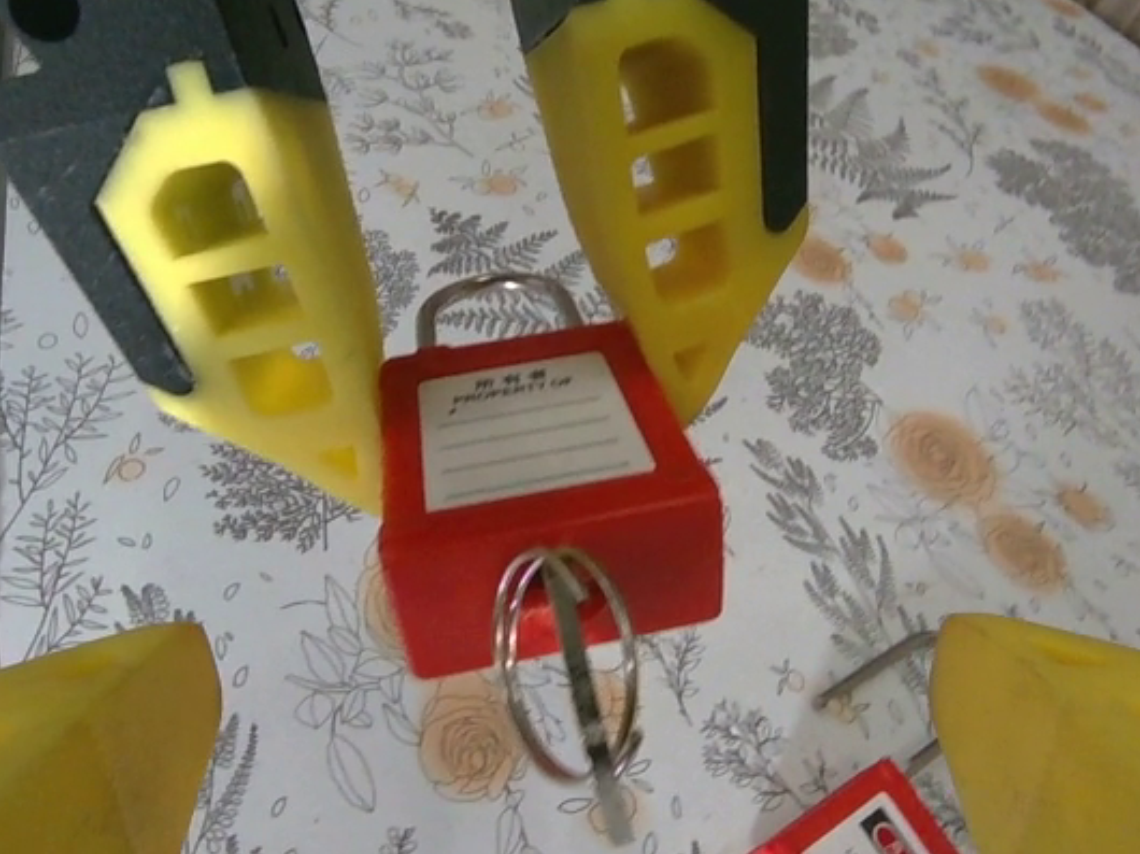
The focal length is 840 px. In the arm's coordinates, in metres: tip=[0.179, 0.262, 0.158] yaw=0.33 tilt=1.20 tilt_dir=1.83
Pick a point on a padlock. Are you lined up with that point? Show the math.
Padlock: pixel (528, 444)
Spot straight below the gripper: (576, 661)
Gap right in the picture ≈ -0.007 m
Gap up in the picture ≈ 0.023 m
Picture right, in the arm's axes = (cos(yaw), sin(yaw)) = (cos(0.33), sin(0.33)) = (0.946, 0.324)
Picture up, in the arm's axes = (-sin(yaw), cos(yaw)) = (-0.324, 0.946)
Move = gap right × picture right + gap up × picture up = -0.007 × (0.946, 0.324) + 0.023 × (-0.324, 0.946) = (-0.014, 0.019) m
Target = tip + move = (0.179, 0.262) + (-0.014, 0.019) = (0.165, 0.281) m
Distance to move = √((-0.014)² + 0.019²) = 0.024 m
Lined up (within 0.02 m)? 0.024 ≥ 0.02, so no
